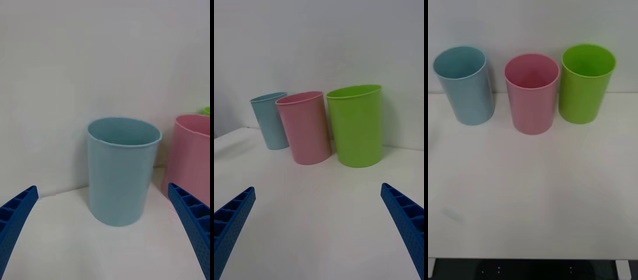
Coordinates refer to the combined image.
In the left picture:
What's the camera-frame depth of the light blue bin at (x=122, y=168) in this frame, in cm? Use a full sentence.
Relative to the camera, the light blue bin at (x=122, y=168) sits at a depth of 33.5cm.
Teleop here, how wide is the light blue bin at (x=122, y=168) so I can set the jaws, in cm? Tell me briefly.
The light blue bin at (x=122, y=168) has a width of 14.6cm.
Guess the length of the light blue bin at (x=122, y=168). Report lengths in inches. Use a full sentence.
Along its longest axis, the light blue bin at (x=122, y=168) measures 10.6in.
